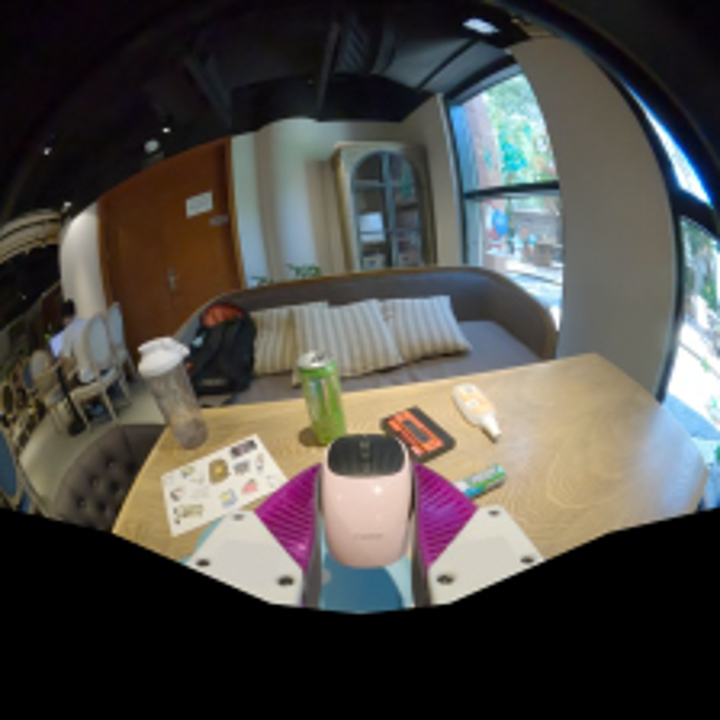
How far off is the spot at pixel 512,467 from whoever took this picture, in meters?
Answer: 0.35
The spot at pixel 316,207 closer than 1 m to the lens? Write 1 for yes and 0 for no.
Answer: 0
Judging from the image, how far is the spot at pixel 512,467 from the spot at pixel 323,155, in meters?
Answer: 2.92
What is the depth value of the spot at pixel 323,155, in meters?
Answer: 2.22
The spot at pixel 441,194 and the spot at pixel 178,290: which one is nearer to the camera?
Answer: spot at pixel 441,194
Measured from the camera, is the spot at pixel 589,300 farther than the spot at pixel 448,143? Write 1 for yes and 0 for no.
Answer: 0
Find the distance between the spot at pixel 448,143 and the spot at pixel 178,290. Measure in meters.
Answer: 2.98
